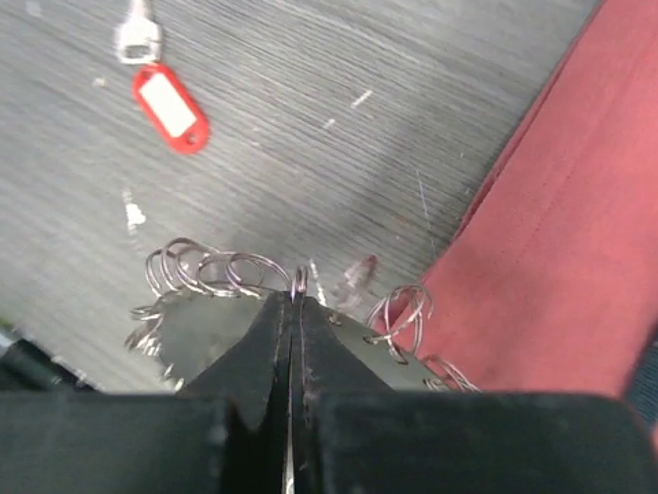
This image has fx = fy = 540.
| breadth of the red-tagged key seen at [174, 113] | 2.3 cm. |
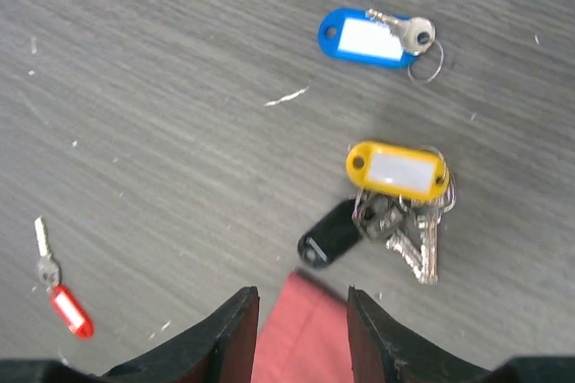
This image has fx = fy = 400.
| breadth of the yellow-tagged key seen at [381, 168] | 2.2 cm. |
